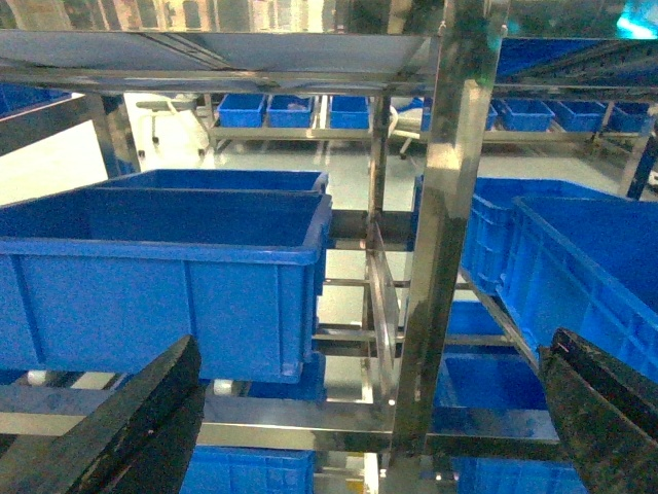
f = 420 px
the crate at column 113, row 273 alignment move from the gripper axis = left: 9.8 inches, down: 6.9 inches
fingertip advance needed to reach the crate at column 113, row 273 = 11.9 inches
